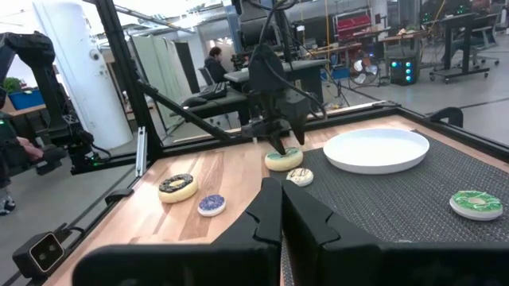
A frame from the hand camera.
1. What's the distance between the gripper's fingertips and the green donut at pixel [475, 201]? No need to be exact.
34 centimetres.
